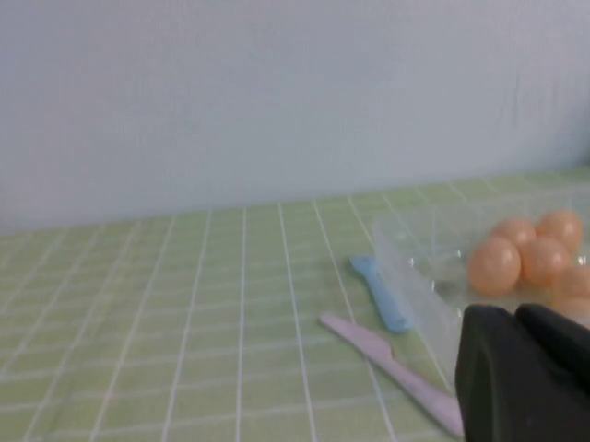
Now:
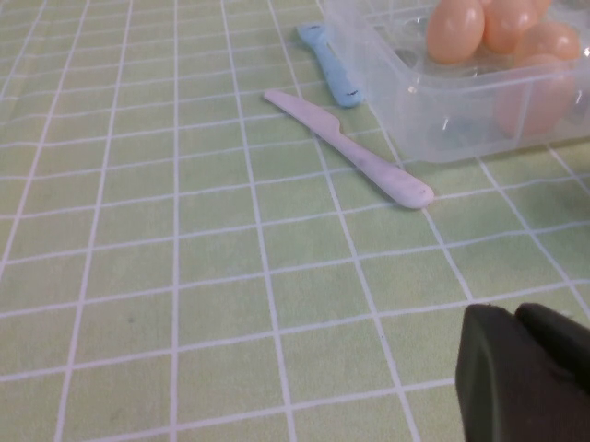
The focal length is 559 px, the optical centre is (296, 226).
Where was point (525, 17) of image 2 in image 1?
[558, 257]
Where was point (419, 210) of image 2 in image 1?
hidden
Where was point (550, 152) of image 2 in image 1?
out of view
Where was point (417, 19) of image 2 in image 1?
[458, 253]
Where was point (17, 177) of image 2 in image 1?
[96, 393]
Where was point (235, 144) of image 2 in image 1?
[294, 365]
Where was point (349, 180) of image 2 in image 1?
[402, 406]
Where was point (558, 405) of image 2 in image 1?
on the gripper
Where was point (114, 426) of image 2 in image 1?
out of view
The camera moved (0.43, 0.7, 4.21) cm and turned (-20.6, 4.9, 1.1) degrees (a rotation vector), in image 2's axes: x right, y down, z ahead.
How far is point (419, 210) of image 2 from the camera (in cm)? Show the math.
Match in image 1: hidden, so can't triangulate
Depth by eye ≈ 32.3 cm
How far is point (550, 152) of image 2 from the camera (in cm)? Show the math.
Match in image 1: out of view, so can't triangulate
Depth by eye ≈ 35.1 cm
